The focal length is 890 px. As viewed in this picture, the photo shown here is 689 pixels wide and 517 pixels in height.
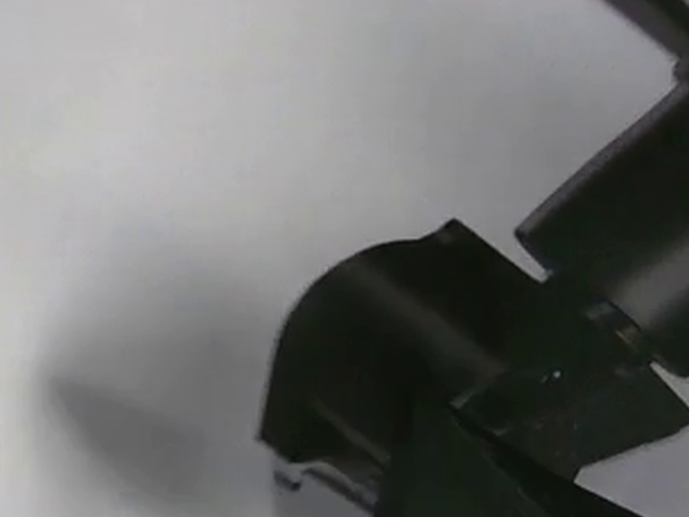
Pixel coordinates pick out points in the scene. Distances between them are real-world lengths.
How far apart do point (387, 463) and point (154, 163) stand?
69 millimetres

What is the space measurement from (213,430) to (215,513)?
22 millimetres

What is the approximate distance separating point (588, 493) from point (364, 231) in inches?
2.46

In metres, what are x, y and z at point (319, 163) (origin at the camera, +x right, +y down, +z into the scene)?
(-0.004, -0.016, 0.150)

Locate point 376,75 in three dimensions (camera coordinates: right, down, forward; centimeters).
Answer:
(0.5, -2.9, 14.6)

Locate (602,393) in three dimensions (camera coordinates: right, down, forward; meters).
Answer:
(0.042, 0.023, 0.153)

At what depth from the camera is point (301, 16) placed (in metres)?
0.145

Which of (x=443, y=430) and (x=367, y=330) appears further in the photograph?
(x=367, y=330)

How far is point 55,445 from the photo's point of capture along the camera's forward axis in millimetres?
172

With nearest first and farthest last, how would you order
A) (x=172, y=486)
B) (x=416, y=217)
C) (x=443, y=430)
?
(x=443, y=430) → (x=416, y=217) → (x=172, y=486)

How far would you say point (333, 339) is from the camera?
0.156 metres

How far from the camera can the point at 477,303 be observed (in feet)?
0.493

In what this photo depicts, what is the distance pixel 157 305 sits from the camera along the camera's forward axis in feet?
0.528

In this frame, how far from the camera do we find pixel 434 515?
132 millimetres

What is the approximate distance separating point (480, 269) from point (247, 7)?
0.187ft

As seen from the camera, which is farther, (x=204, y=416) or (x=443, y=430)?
(x=204, y=416)

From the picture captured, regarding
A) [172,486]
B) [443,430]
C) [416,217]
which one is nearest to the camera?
[443,430]

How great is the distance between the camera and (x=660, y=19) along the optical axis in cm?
13.7

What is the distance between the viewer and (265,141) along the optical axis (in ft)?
0.492

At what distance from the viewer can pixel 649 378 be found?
15.3cm

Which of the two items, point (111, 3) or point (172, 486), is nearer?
point (111, 3)

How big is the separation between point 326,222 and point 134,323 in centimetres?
4.2
